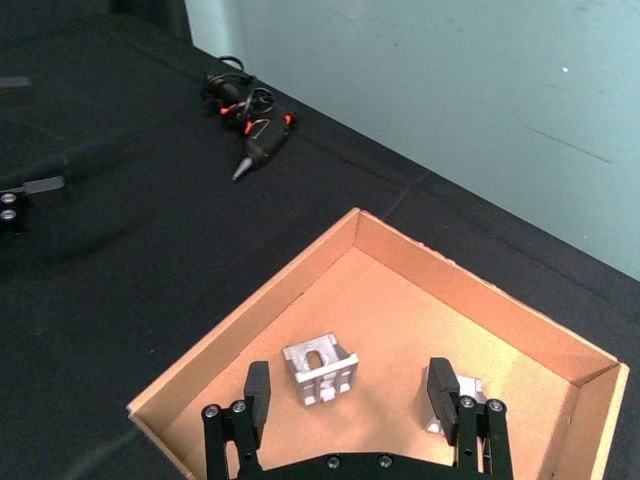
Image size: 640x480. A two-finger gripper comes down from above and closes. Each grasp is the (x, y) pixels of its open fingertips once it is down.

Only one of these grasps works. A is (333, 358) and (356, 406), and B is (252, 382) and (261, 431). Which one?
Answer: A

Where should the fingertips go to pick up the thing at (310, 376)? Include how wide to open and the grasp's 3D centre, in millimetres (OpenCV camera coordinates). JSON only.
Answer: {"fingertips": [[259, 374], [388, 404]], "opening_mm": 79, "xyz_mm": [2, 89, 235]}

